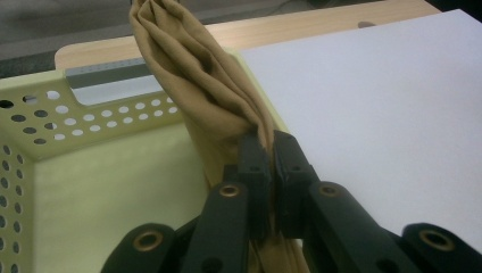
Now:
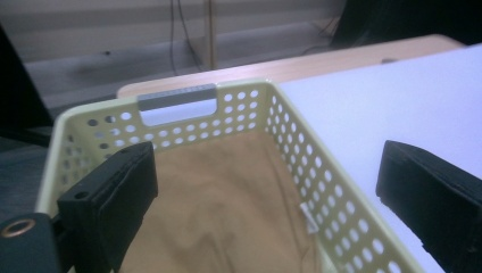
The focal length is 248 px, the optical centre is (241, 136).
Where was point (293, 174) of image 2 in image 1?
hidden
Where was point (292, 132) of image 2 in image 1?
hidden
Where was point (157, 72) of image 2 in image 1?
[116, 23]
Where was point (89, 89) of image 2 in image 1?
[34, 41]
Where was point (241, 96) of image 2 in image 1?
hidden
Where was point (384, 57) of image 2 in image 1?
[361, 20]
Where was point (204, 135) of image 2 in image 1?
[157, 114]
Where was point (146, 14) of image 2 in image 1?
out of view
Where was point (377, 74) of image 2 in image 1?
[352, 41]
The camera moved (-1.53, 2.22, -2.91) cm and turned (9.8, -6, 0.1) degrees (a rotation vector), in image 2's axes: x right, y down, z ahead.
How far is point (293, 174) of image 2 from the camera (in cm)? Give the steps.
Same point in image 1: hidden, so can't triangulate
Depth: about 25.7 cm
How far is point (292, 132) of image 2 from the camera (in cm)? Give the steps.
Same point in image 1: hidden, so can't triangulate
Depth: about 24.5 cm
